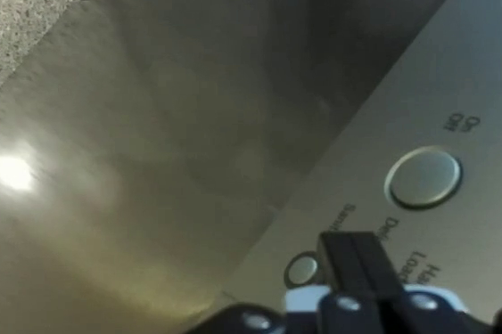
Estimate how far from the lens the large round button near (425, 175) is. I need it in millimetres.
191 millimetres.
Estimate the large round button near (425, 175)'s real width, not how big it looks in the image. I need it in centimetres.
2.2 centimetres.
